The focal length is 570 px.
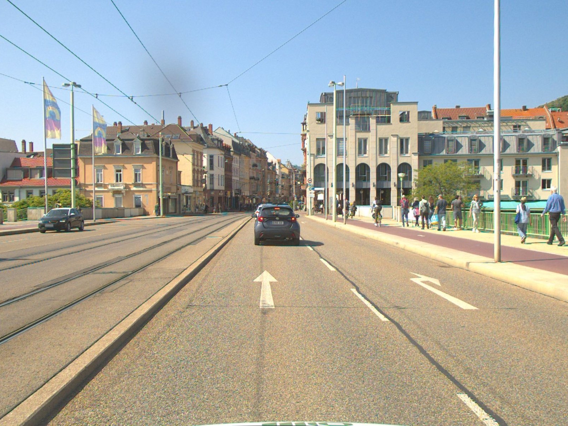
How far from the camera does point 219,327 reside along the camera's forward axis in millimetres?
7207

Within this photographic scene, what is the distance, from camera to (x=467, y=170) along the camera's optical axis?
71.9 m

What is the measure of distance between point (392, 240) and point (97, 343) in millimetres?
17663

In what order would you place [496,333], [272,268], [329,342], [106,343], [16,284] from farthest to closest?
[272,268] → [16,284] → [496,333] → [329,342] → [106,343]

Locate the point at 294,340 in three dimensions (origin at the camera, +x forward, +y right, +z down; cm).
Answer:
(654, 12, 139)

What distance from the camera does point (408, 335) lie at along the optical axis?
6.67 m

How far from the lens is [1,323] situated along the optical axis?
22.8 ft

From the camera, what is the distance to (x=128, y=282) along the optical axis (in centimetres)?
1062

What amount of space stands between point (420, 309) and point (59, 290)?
5.98 metres

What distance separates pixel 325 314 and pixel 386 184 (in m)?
72.4

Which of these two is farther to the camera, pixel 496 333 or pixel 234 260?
pixel 234 260

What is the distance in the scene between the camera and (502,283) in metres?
11.5

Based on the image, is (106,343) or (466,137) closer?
(106,343)

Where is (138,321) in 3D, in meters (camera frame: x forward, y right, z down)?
(7.01, -1.78, 1.27)

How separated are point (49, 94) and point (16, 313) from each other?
3615cm

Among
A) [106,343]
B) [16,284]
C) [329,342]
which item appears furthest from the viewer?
[16,284]

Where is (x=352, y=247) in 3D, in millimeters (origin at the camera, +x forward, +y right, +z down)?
(20910, 2505, 1203)

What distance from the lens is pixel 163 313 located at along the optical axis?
796 centimetres

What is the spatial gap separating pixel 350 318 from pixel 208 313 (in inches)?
78.8

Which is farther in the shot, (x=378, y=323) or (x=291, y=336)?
(x=378, y=323)

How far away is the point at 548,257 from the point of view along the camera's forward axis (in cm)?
1422

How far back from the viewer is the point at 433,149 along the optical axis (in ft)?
261

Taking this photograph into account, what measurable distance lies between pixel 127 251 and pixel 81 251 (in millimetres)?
1757
